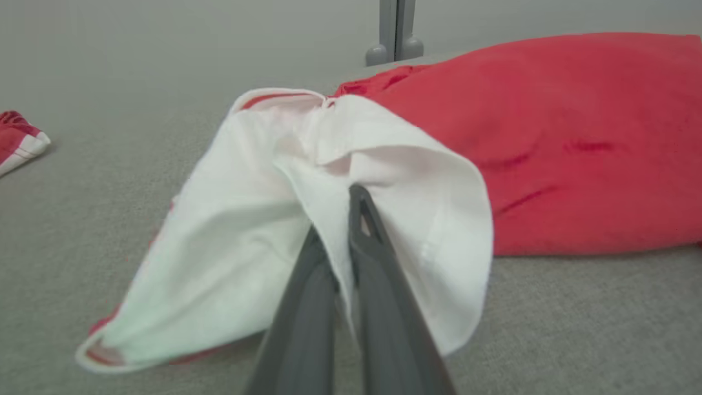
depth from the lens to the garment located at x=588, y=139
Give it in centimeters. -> 16.4 cm
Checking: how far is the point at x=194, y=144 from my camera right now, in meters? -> 0.227 m
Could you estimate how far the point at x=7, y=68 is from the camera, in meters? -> 0.444 m
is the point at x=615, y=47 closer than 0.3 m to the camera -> Yes
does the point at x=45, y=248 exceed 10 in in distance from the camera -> No
